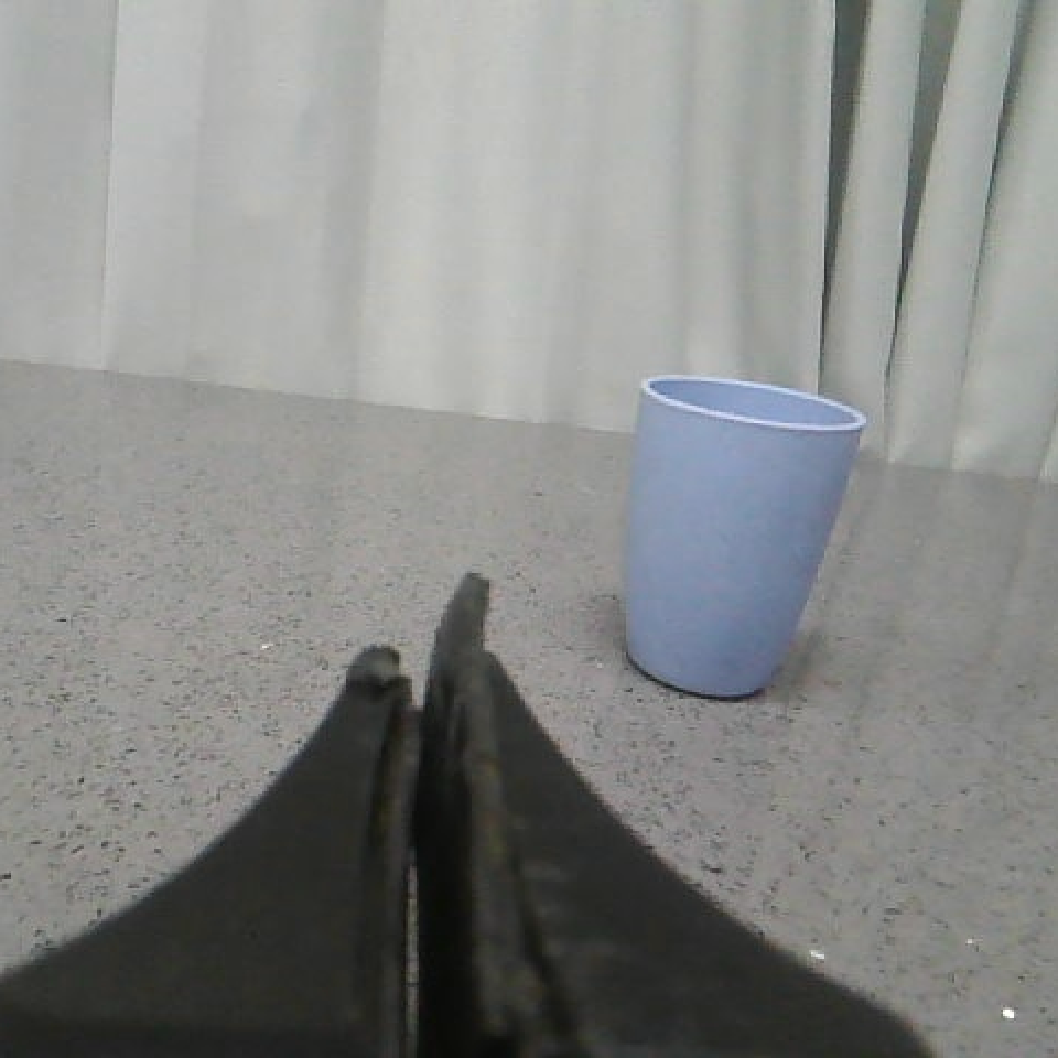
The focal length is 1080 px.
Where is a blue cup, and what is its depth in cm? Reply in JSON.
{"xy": [741, 463], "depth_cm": 35.9}
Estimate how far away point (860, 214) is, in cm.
75.6
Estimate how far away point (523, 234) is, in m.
0.759
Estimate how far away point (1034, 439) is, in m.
0.815
